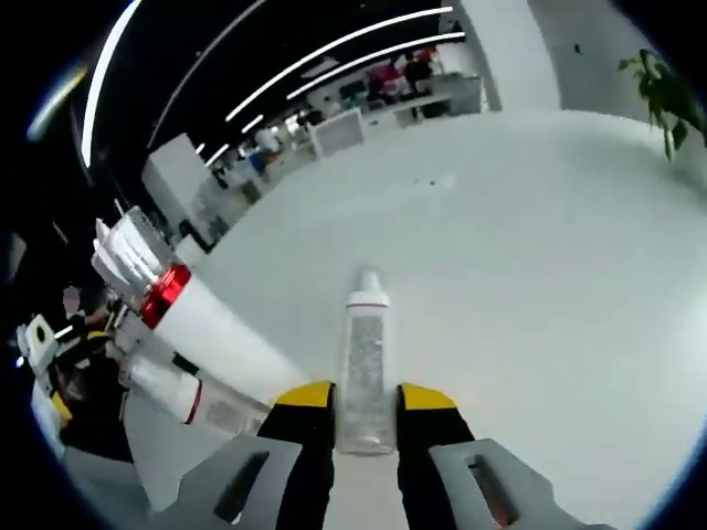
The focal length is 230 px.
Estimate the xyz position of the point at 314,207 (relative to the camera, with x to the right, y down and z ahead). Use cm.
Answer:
(-10.8, -13.9, 44.5)

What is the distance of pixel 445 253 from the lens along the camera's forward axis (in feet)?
0.669

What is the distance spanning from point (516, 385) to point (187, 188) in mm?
4427

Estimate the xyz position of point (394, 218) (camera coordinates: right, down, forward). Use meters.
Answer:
(0.033, -0.072, 0.284)

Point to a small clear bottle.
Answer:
(365,348)

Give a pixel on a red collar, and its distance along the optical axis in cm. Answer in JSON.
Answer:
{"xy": [166, 293], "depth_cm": 8.3}

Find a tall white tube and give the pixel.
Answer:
[124, 248]

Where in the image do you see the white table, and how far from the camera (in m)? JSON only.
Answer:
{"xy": [530, 243], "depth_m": 0.167}

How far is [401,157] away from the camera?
1.527 ft

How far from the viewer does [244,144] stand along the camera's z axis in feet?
11.091

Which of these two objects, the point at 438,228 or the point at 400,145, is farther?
the point at 400,145

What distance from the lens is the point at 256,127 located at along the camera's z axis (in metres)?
3.231

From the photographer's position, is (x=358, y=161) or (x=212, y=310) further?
(x=358, y=161)

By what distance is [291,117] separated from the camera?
10.413 ft

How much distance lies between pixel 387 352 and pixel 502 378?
0.237ft

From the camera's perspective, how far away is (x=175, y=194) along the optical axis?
2689 millimetres

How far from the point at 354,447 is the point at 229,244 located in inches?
25.73

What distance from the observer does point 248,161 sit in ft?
7.985

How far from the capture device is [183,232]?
298.0 centimetres

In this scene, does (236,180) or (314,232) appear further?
(236,180)

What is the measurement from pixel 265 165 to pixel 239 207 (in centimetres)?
88.8
